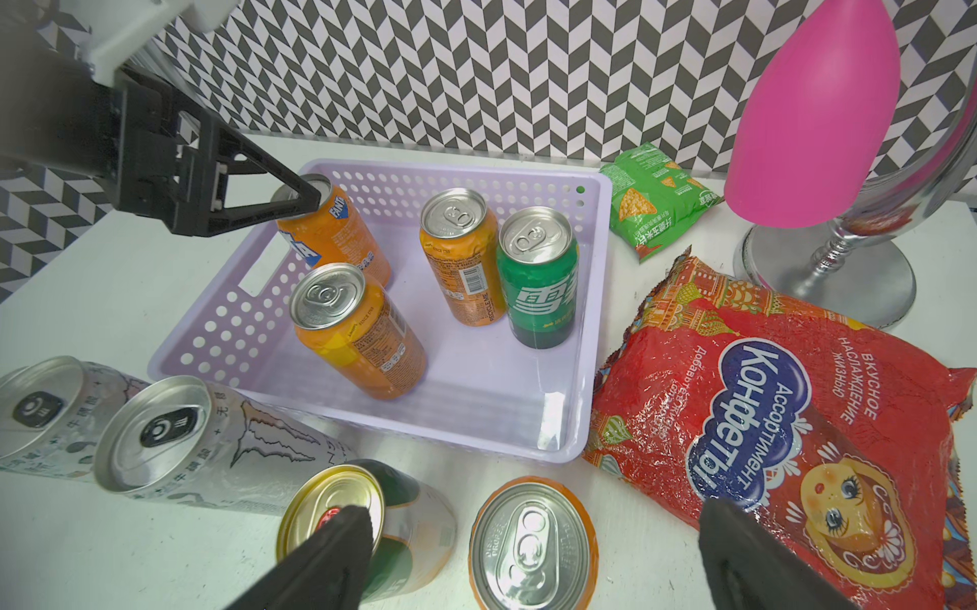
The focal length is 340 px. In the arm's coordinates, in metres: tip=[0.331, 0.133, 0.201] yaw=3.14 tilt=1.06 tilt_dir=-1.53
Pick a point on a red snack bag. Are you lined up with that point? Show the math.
Red snack bag: pixel (767, 402)
Where the gripper would land if lowered vertically: (531, 535)
Error right in the image ≈ 0.169 m
Error up in the image ≈ 0.082 m
Image right, in the arm's axes = (cos(yaw), sin(yaw)) = (cos(3.14), sin(3.14)) = (-1.000, 0.002)
Image up, in the arm's axes = (-sin(yaw), cos(yaw)) = (-0.002, -1.000)
Move = error right × image right + error up × image up = 0.169 × (-1.000, 0.002) + 0.082 × (-0.002, -1.000) = (-0.169, -0.082) m
New position = tip + move = (0.331, 0.133) + (-0.169, -0.082) = (0.162, 0.051) m
Distance to move = √((-0.169)² + (-0.082)²) = 0.188 m
Lined up (within 0.02 m)? 0.188 ≥ 0.02, so no
